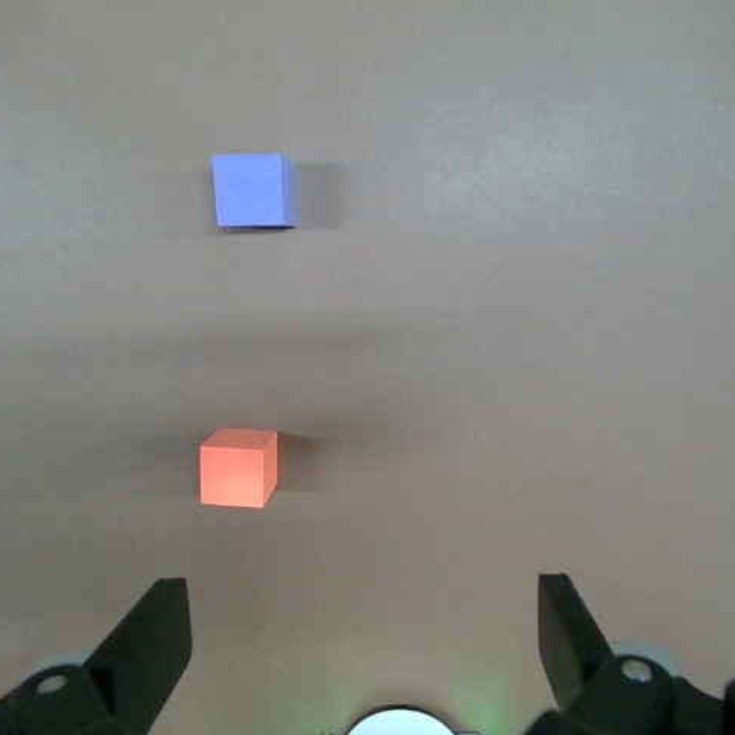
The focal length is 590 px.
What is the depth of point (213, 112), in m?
0.555
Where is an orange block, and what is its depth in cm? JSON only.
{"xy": [238, 458], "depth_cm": 57.3}
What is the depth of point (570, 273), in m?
0.583
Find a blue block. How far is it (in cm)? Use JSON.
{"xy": [254, 182], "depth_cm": 50.8}
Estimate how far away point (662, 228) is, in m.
0.571
